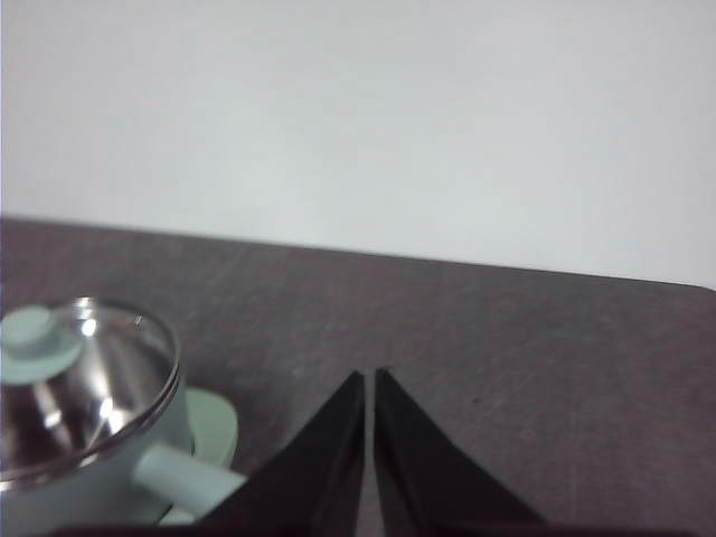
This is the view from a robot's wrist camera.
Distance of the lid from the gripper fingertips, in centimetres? 29.4
